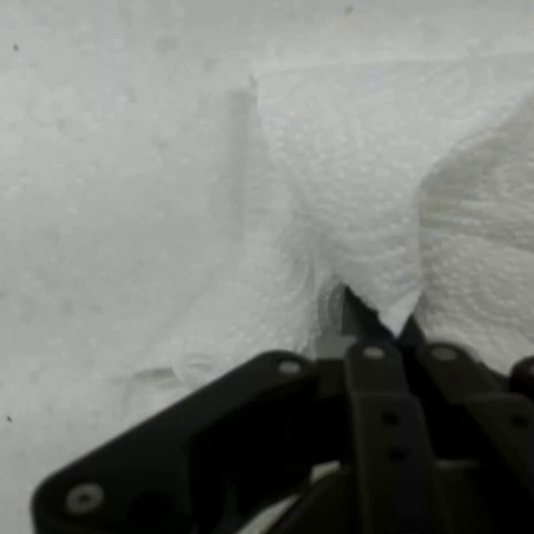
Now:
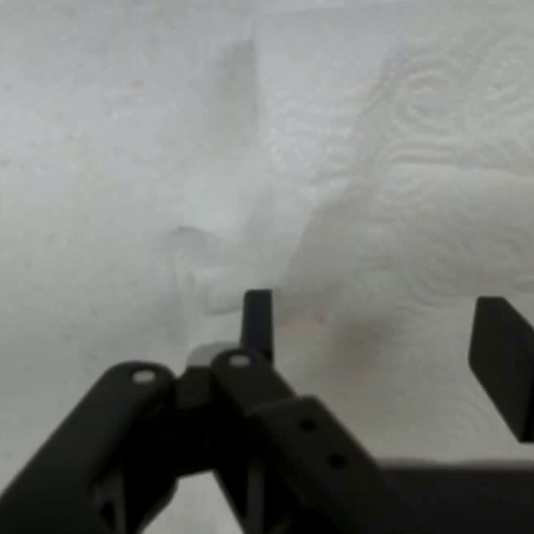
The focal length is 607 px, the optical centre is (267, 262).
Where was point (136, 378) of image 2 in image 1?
on the gripper
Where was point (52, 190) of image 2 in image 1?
hidden
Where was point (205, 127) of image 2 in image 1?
hidden
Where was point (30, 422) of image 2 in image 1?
out of view
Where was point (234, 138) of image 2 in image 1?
hidden
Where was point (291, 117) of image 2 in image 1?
hidden
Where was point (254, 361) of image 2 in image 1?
on the gripper
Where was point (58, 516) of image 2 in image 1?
on the gripper
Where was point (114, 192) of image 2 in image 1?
hidden
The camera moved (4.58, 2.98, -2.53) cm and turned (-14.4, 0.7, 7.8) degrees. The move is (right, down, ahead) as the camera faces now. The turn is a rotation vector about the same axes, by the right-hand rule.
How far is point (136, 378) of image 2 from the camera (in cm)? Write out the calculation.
Same point in image 1: it moves with the camera, so can't triangulate
Depth by eye ~ 11.4 cm
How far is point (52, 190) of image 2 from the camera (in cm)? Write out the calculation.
Same point in image 1: hidden, so can't triangulate
Depth by eye ~ 21.5 cm
